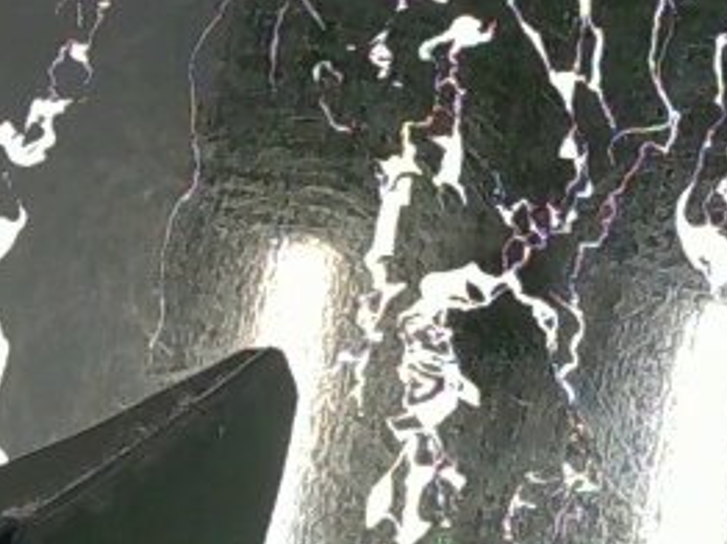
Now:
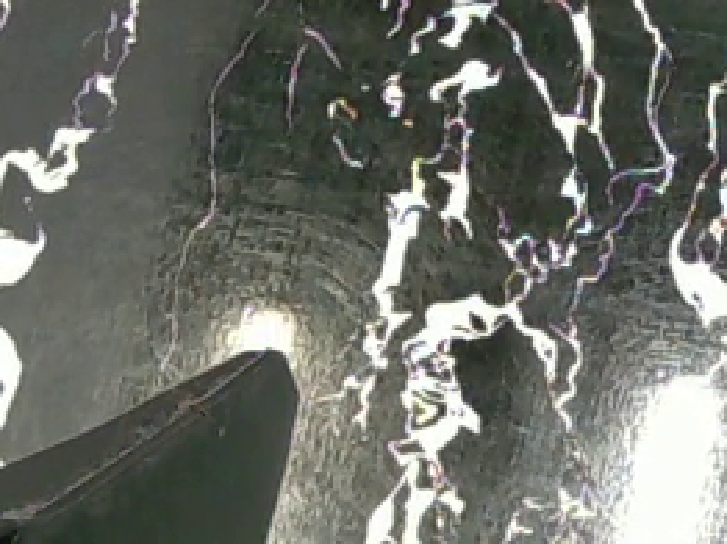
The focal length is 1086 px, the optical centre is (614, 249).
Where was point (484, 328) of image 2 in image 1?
[481, 298]
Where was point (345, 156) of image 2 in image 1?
[332, 121]
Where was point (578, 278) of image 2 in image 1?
[579, 244]
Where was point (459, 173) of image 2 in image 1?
[451, 136]
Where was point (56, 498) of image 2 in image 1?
on the gripper
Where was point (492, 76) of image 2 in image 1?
[484, 32]
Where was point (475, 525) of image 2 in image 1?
[477, 501]
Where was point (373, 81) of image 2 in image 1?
[359, 41]
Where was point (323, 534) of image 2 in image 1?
[321, 511]
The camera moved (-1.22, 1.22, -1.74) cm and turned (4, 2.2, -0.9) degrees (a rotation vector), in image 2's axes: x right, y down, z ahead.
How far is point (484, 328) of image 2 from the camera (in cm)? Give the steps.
Match in image 1: (481, 298)
Lens distortion: small
Corrected for the turn = (481, 298) rotated by (-4, -2.2, 0.9) degrees = (436, 372)
Parallax in x = 436 − 484 = -48 px
Pixels from centre = 436 − 614 = -178 px
Depth = (focal length × move right − pixels from centre × move ahead) ÷ parallax = (1086 × (-1.22) − (-178) × (-1.74)) ÷ (-48) = (-1324.92 − 309.72) ÷ (-48) = -1634.64 ÷ (-48) = 34.1 cm
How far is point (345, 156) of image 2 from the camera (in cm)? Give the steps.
Match in image 1: (332, 121)
Lens distortion: small
Corrected for the turn = (332, 121) rotated by (-4, -2.2, 0.9) degrees = (290, 192)
Parallax in x = 290 − 345 = -55 px
Pixels from centre = 290 − 614 = -324 px
Depth = (focal length × move right − pixels from centre × move ahead) ÷ parallax = (1086 × (-1.22) − (-324) × (-1.74)) ÷ (-55) = (-1324.92 − 563.76) ÷ (-55) = -1888.68 ÷ (-55) = 34.3 cm
